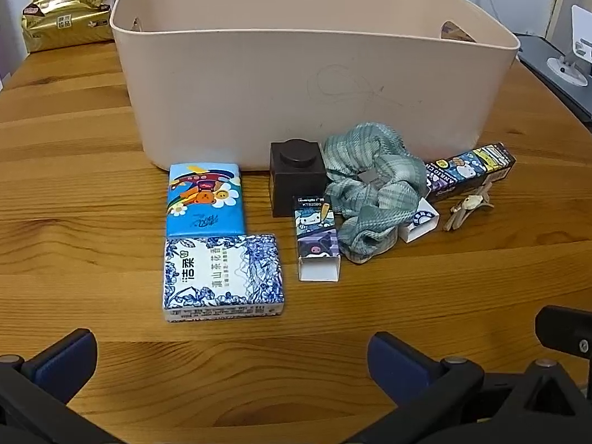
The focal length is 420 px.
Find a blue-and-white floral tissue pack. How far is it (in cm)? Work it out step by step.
Position in the image: (216, 276)
Edges: (164, 280), (281, 275)
Span in pixels = √((281 − 164)² + (280 − 275)²) = 117 px
Physical span ≈ 6.2 cm
Distance = focal length × physical span ÷ span in pixels = 420 × 6.2 ÷ 117 = 22.3 cm
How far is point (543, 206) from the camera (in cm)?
28.1
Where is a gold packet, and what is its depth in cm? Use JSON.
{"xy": [71, 14], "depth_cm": 46.0}
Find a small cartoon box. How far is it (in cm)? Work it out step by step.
Position in the image: (204, 202)
Edges: (166, 201), (241, 198)
Span in pixels = √((241 − 166)² + (201 − 198)²) = 75 px
Physical span ≈ 4.6 cm
Distance = focal length × physical span ÷ span in pixels = 420 × 4.6 ÷ 75 = 25.8 cm
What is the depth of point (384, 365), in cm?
12.4
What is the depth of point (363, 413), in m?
0.187
